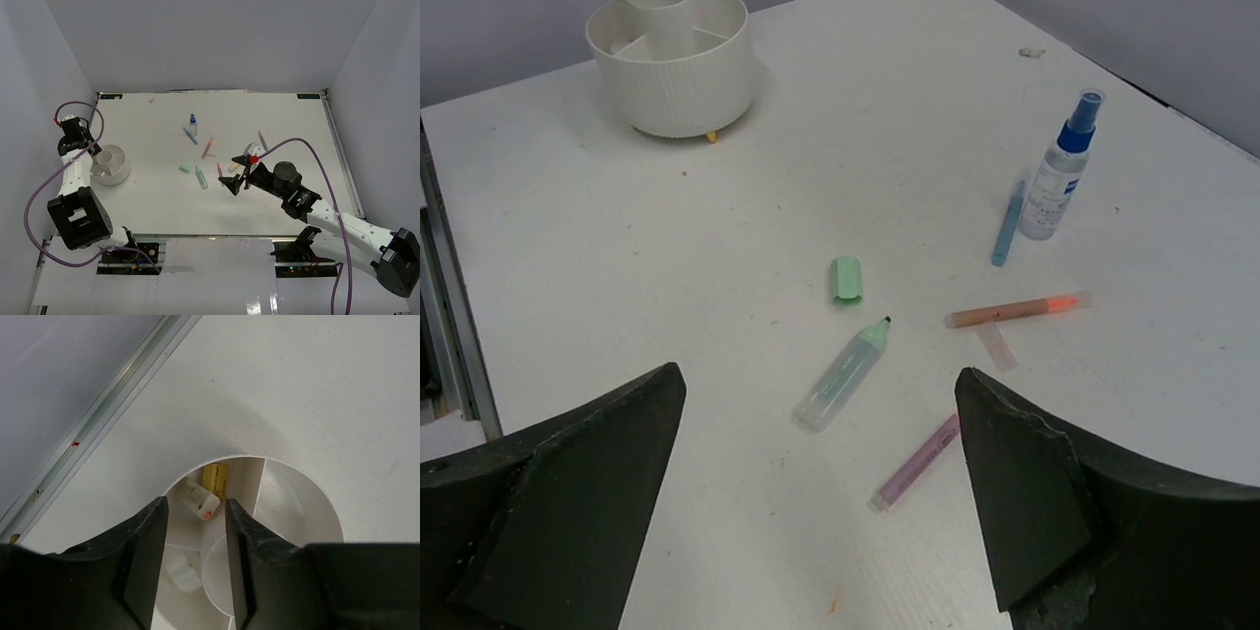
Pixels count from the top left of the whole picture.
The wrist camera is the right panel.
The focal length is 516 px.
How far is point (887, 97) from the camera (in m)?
0.57
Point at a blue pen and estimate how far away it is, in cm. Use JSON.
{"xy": [1007, 223], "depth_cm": 45.2}
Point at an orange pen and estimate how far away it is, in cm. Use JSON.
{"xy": [1017, 311], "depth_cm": 39.9}
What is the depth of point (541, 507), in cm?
8.0
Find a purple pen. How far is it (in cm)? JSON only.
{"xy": [918, 462], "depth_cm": 33.3}
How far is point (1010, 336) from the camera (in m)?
0.40
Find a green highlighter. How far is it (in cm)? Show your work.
Pixel: (842, 378)
Edges: (833, 363), (860, 384)
Span in the image = sqrt((860 - 833)^2 + (384 - 363)^2) = 34 px
Actual span ≈ 2.4 cm
Depth = focal length * actual span / span in the image = 516 * 2.4 / 34 = 36.4 cm
